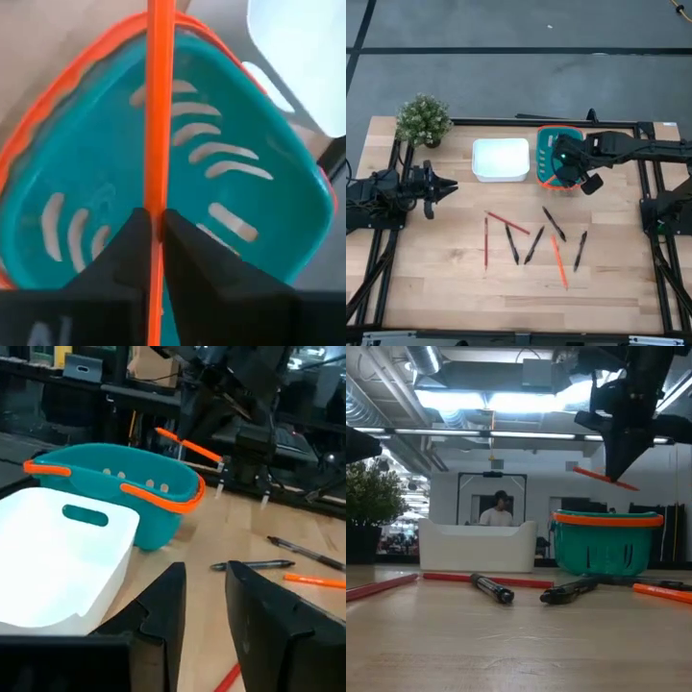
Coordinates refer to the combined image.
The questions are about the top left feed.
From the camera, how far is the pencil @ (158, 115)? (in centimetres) 9.6 cm
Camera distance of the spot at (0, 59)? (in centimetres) 19.7 cm
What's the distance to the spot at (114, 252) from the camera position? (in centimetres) 6.8 cm
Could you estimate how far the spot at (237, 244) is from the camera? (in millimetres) 294 mm
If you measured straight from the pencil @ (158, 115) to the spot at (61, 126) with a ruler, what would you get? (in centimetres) 6.7 cm
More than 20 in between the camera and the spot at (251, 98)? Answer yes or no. No
